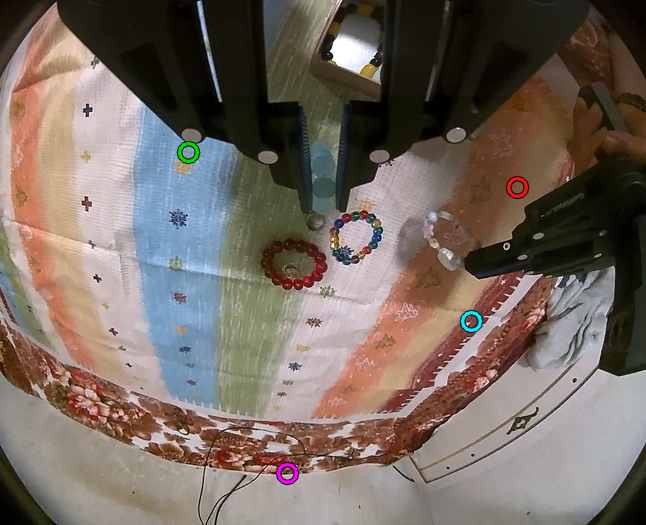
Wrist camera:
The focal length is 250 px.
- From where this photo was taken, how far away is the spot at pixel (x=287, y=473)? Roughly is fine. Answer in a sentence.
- From the lens, the spot at pixel (x=287, y=473) is about 70 cm away.
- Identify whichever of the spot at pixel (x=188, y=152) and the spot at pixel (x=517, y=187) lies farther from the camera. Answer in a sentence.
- Of the spot at pixel (x=188, y=152) and the spot at pixel (x=517, y=187), the one sitting further away is the spot at pixel (x=517, y=187).
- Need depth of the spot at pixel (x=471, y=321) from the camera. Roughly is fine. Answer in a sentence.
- The spot at pixel (x=471, y=321) has a depth from the camera of 40 cm.
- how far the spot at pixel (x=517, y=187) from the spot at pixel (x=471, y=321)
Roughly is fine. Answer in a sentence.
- The estimated distance from the spot at pixel (x=471, y=321) to the spot at pixel (x=517, y=187) is 27 cm.
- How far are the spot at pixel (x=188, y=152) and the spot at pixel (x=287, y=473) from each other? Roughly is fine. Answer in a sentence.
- The estimated distance from the spot at pixel (x=287, y=473) to the spot at pixel (x=188, y=152) is 105 cm.
